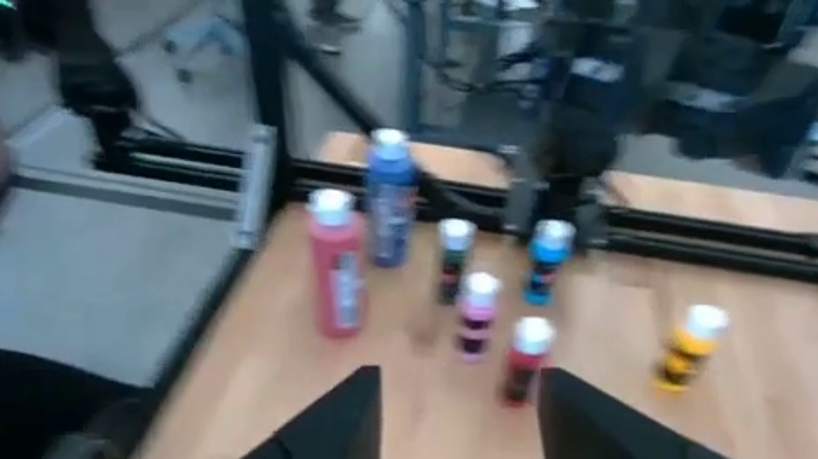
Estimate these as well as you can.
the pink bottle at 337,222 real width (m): 0.043
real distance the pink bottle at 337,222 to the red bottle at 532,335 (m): 0.197
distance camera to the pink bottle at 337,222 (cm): 49.8
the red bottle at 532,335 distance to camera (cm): 48.1
